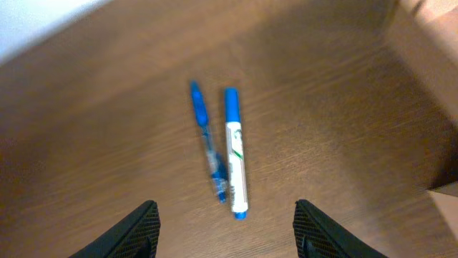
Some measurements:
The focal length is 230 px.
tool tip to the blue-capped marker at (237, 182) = 15 cm.
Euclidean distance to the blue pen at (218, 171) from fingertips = 16 cm.
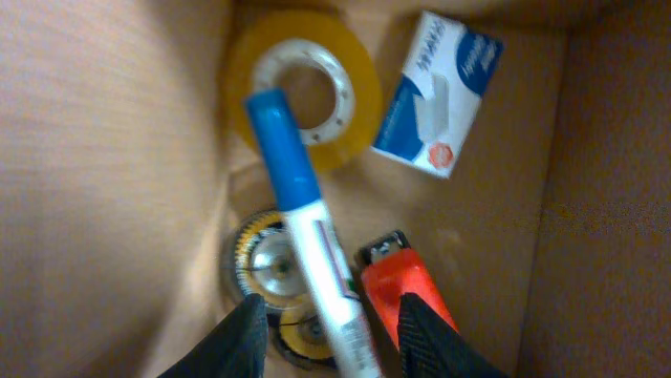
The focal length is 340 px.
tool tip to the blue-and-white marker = 2 cm.
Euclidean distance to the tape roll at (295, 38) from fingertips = 9 cm.
